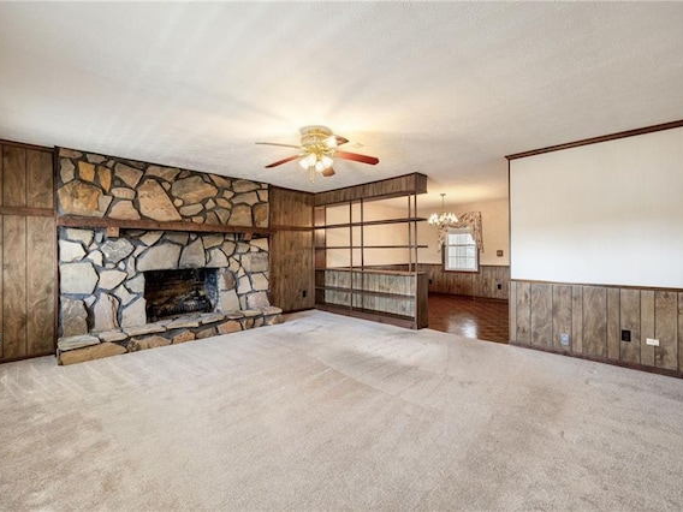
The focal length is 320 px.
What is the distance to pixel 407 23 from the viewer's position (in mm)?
1869

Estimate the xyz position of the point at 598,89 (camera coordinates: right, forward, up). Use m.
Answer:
(2.11, 2.59, 1.37)

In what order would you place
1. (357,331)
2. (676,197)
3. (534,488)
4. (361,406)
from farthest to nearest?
(357,331) > (676,197) > (361,406) > (534,488)

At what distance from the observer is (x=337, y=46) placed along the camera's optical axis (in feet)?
6.81

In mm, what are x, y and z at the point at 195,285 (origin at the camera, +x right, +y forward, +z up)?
(-2542, 5756, -518)

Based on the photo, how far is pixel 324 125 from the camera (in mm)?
3327

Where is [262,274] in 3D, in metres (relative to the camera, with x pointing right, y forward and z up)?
(-1.48, 6.19, -0.36)

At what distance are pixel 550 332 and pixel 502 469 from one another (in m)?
2.81

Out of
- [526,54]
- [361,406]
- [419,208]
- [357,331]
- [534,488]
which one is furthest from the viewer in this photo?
[419,208]

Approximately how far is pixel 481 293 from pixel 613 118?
6.26m

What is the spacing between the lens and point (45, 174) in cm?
420

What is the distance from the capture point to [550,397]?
2811 mm

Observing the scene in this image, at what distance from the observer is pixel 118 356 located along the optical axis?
4142 mm

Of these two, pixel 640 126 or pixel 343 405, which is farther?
pixel 640 126

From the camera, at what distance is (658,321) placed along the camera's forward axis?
11.0ft

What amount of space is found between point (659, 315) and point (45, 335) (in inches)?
282

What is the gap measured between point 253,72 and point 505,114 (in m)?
2.33

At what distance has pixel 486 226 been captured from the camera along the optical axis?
344 inches

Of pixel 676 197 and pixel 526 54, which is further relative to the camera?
pixel 676 197

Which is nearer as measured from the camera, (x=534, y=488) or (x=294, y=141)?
(x=534, y=488)

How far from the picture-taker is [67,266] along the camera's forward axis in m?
4.30

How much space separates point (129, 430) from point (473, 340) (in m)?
4.13

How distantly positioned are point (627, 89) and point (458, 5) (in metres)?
1.92
